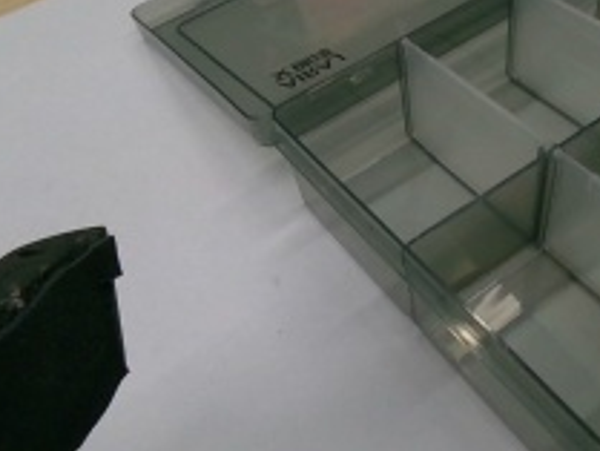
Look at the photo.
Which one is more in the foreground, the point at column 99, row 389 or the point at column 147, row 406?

The point at column 99, row 389.

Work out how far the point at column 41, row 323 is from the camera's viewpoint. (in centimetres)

7.7 cm.

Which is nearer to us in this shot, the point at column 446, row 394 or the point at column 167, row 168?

The point at column 446, row 394.

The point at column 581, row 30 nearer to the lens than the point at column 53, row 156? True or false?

True.

